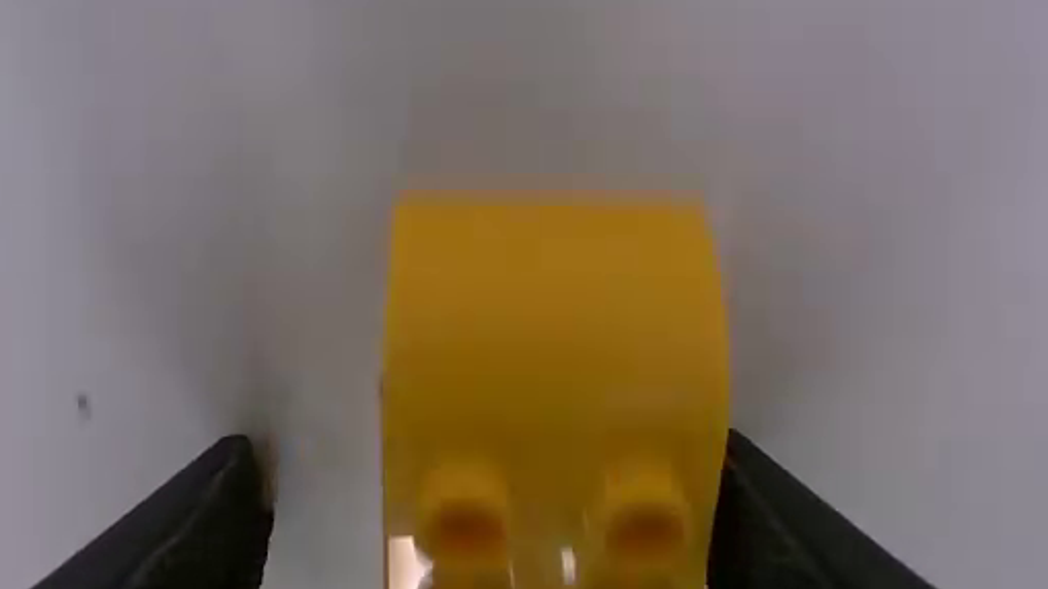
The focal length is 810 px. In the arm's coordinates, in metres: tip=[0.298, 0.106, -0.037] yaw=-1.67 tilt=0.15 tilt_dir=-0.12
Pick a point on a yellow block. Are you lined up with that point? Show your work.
Yellow block: at (556, 320)
Going straight down, the gripper lands at: (482, 478)
Gap right in the picture ≈ 0.006 m
Gap up in the picture ≈ 0.028 m
Picture right, in the arm's axes = (cos(yaw), sin(yaw)) = (cos(-1.67), sin(-1.67)) = (-0.099, -0.995)
Picture up, in the arm's axes = (-sin(yaw), cos(yaw)) = (0.995, -0.099)
Move = gap right * picture right + gap up * picture up = 0.006 * (-0.099, -0.995) + 0.028 * (0.995, -0.099) = (0.027, -0.009) m
Target = tip + move = (0.298, 0.106) + (0.027, -0.009) = (0.325, 0.097) m
Length of the move = sqrt(0.027^2 + (-0.009)^2) = 0.028 m
Lined up (within 0.02 m)? 0.028 >= 0.02, so no
